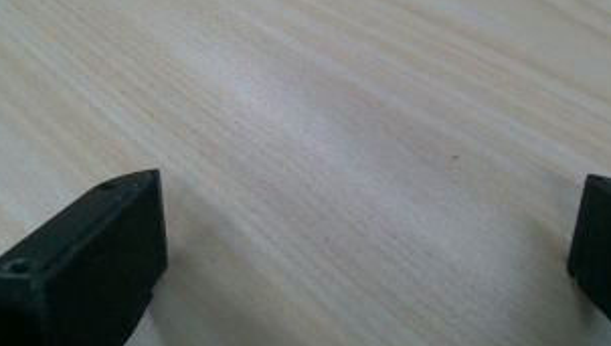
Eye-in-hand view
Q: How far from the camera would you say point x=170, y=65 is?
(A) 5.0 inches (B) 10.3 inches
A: A
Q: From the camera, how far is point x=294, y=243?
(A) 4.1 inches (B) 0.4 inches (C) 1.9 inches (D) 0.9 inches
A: A
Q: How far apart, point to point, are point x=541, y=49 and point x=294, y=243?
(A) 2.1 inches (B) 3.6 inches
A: B
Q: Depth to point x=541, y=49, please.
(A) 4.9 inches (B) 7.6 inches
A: A
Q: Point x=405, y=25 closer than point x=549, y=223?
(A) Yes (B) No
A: B
